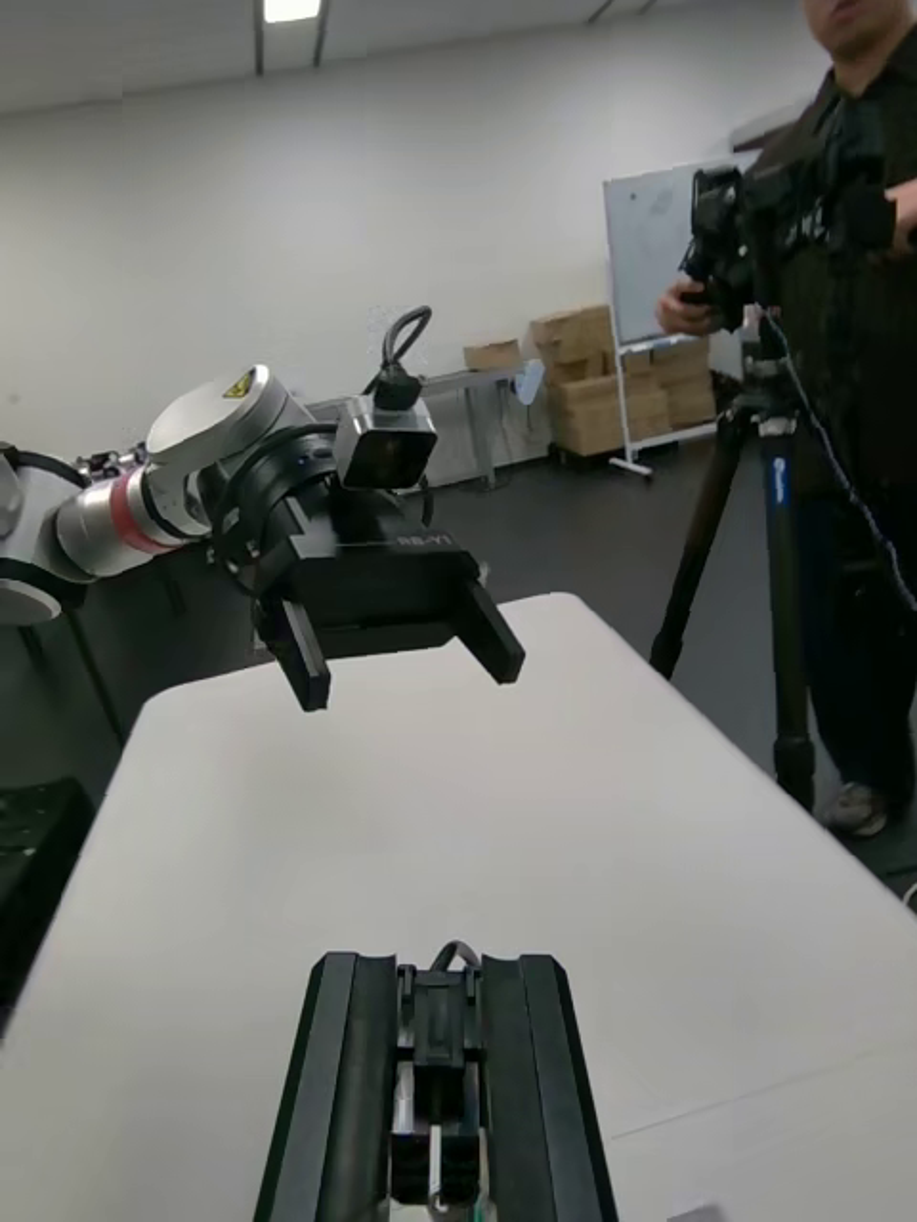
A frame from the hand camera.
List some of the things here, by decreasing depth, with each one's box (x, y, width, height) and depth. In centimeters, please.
1. cardboard box: [669, 376, 47, 54], 515.8 cm
2. cardboard box: [531, 306, 84, 80], 514.1 cm
3. cardboard box: [464, 340, 59, 30], 512.8 cm
4. cardboard box: [657, 369, 56, 24], 511.5 cm
5. cardboard box: [627, 390, 45, 51], 511.2 cm
6. cardboard box: [548, 378, 75, 78], 508.1 cm
7. cardboard box: [651, 340, 60, 48], 506.6 cm
8. cardboard box: [625, 369, 40, 32], 505.2 cm
9. cardboard box: [623, 351, 32, 25], 502.3 cm
10. whiteboard: [604, 155, 151, 191], 447.0 cm
11. black tripod: [651, 317, 163, 494], 102.4 cm

